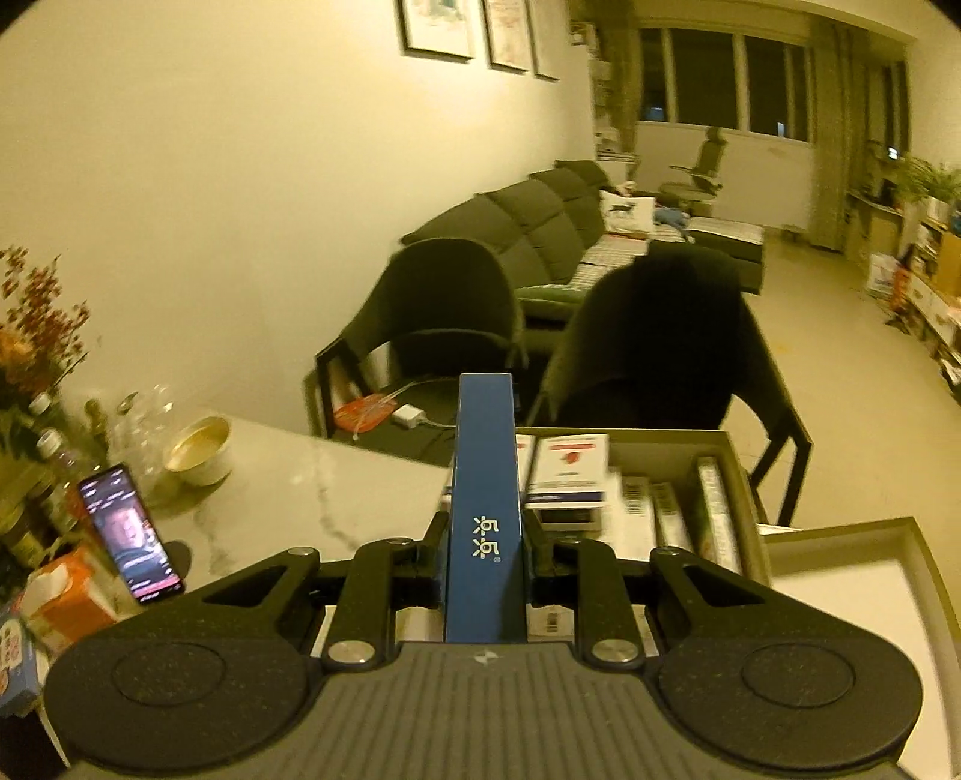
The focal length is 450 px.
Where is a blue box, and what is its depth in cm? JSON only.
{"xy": [485, 597], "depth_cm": 9.9}
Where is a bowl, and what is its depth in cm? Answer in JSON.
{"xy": [205, 470], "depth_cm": 51.3}
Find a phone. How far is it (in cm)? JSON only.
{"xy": [108, 494], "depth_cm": 34.7}
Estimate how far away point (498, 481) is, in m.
0.125
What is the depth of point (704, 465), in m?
0.365
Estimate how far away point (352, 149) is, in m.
1.017
